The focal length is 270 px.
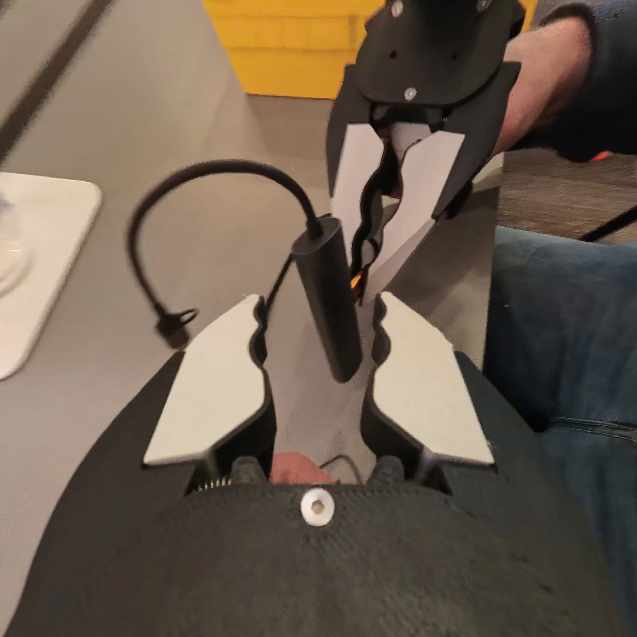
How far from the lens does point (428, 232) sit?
150 millimetres

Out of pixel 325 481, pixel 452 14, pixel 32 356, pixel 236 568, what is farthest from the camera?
pixel 32 356

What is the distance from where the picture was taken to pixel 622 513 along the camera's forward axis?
20.8 centimetres

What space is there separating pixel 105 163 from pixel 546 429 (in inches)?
22.55

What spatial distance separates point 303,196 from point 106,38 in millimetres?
533

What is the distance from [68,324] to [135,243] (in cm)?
20.0

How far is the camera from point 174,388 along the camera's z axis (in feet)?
0.253

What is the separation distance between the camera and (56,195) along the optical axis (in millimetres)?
310

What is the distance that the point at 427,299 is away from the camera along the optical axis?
241 mm

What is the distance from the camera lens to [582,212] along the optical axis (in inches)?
38.79

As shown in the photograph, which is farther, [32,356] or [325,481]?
[32,356]

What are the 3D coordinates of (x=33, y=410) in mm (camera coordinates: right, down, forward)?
(-255, 82, 246)

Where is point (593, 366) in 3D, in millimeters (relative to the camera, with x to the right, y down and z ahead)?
(263, 45, 259)

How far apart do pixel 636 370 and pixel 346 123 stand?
1.047ft

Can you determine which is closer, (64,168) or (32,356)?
(32,356)

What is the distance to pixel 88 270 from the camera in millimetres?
282

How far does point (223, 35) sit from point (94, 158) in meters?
0.203

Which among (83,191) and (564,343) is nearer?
(564,343)

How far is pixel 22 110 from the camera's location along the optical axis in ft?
1.187

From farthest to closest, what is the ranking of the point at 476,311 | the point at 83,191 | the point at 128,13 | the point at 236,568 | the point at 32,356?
the point at 128,13 → the point at 83,191 → the point at 32,356 → the point at 476,311 → the point at 236,568

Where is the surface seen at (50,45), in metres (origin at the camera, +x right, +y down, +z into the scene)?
(-0.388, -0.396, 0.396)

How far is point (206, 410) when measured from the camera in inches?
2.79

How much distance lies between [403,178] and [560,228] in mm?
1198
